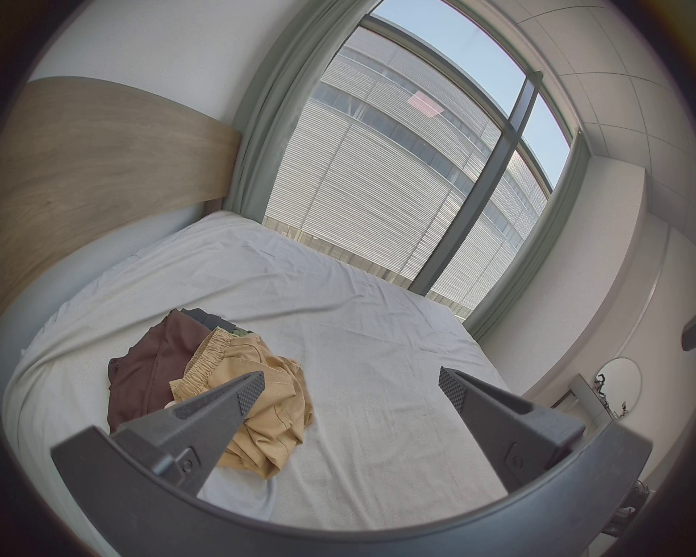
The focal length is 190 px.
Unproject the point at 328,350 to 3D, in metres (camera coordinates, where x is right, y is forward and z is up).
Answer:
(-0.058, 0.544, -0.216)

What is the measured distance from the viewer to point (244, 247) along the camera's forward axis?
2.571 feet

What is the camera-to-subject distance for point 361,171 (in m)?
1.152

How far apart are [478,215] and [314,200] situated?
1.250 m

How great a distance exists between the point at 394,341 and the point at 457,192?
4.207ft

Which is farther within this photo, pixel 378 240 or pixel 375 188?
pixel 378 240

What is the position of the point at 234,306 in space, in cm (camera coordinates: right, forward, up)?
(-33.1, 49.4, -7.9)

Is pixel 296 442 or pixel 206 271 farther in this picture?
pixel 206 271

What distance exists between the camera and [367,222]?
1.319 m

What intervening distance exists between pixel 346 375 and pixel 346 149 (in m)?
1.260

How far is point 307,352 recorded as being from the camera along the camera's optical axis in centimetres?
50.1

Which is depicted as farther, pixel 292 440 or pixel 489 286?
pixel 489 286

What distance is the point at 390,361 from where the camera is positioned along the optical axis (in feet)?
2.067

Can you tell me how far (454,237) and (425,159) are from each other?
63.9cm

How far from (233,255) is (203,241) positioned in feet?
0.488

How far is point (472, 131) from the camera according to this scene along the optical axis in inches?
41.54

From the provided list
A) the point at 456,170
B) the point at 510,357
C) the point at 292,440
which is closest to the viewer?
the point at 292,440

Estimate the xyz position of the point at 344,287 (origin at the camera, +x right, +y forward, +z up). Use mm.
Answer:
(-18, 945, -41)

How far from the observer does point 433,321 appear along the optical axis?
115.2 cm

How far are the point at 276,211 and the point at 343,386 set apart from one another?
114.3 centimetres

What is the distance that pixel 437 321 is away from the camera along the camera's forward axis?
1192 mm

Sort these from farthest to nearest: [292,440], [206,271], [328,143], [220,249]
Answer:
[328,143], [220,249], [206,271], [292,440]

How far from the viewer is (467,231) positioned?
4.249 feet
